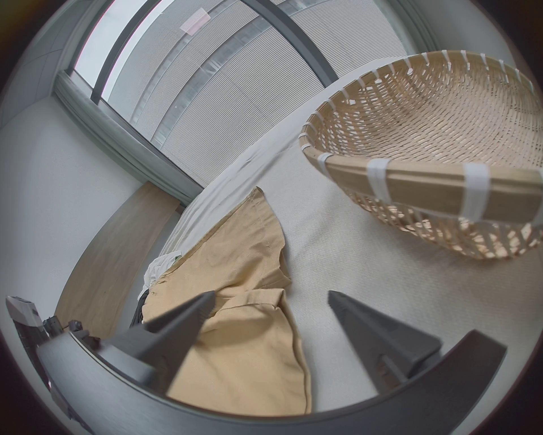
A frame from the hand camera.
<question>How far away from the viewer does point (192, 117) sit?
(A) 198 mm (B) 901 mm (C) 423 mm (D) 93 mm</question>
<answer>(B)</answer>
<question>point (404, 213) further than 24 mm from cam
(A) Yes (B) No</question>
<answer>(A)</answer>
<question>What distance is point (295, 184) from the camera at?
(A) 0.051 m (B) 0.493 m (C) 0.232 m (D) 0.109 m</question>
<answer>(C)</answer>
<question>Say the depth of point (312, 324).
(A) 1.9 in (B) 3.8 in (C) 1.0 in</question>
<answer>(B)</answer>
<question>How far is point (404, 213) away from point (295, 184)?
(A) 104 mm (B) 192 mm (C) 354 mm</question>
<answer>(B)</answer>
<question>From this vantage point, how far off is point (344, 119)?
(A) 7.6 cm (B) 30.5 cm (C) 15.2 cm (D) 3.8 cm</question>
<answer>(C)</answer>
